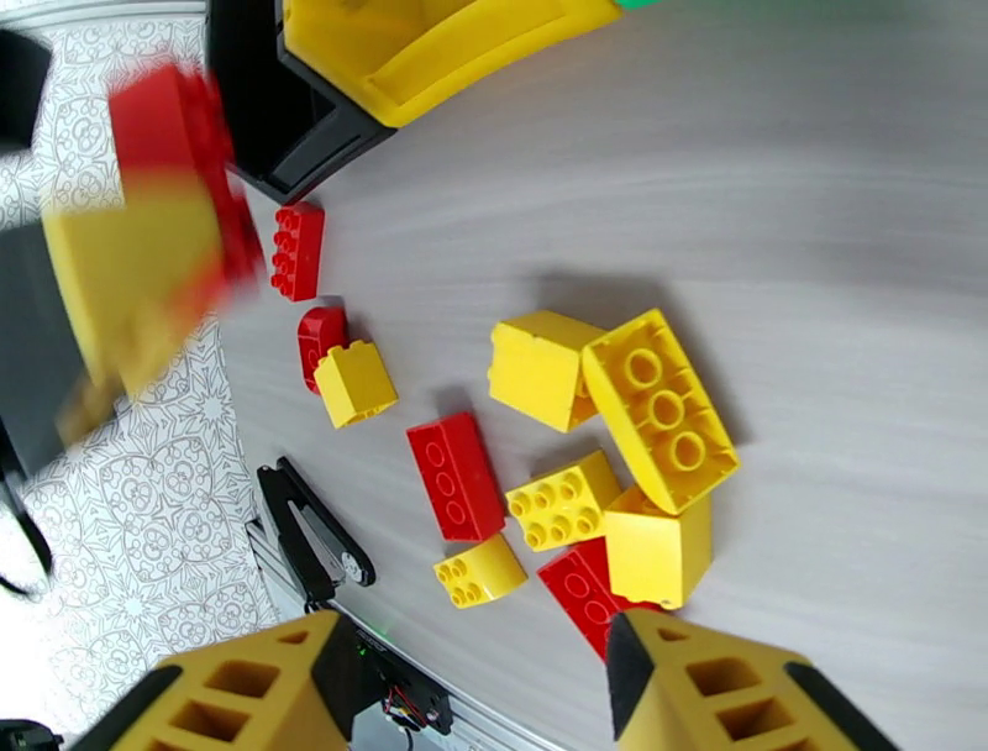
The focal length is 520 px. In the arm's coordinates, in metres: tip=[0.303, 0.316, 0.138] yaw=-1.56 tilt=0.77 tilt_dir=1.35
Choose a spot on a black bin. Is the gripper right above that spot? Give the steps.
Black bin: at (267, 113)
Where the gripper would land: (721, 446)
Gap right in the picture ~ -0.266 m
Gap up in the picture ~ 0.151 m
Picture right, in the arm's axes = (cos(yaw), sin(yaw)) = (cos(-1.56), sin(-1.56)) = (0.011, -1.000)
Picture up, in the arm's axes = (-sin(yaw), cos(yaw)) = (1.000, 0.011)
Move = gap right * picture right + gap up * picture up = -0.266 * (0.011, -1.000) + 0.151 * (1.000, 0.011) = (0.148, 0.268) m
New position = tip + move = (0.303, 0.316) + (0.148, 0.268) = (0.451, 0.584) m
Distance to move = sqrt(0.148**2 + 0.268**2) = 0.306 m
Lined up (within 0.02 m)? 0.306 >= 0.02, so no
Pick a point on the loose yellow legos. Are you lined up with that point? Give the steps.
Loose yellow legos: at (645, 444)
Where the gripper would land: (721, 446)
Gap right in the picture ~ -0.024 m
Gap up in the picture ~ -0.001 m
Picture right, in the arm's axes = (cos(yaw), sin(yaw)) = (cos(-1.56), sin(-1.56)) = (0.011, -1.000)
Picture up, in the arm's axes = (-sin(yaw), cos(yaw)) = (1.000, 0.011)
Move = gap right * picture right + gap up * picture up = -0.024 * (0.011, -1.000) + (-0.001) * (1.000, 0.011) = (-0.001, 0.024) m
New position = tip + move = (0.303, 0.316) + (-0.001, 0.024) = (0.302, 0.340) m
Distance to move = sqrt((-0.001)**2 + 0.024**2) = 0.024 m
Lined up (within 0.02 m)? 0.024 >= 0.02, so no
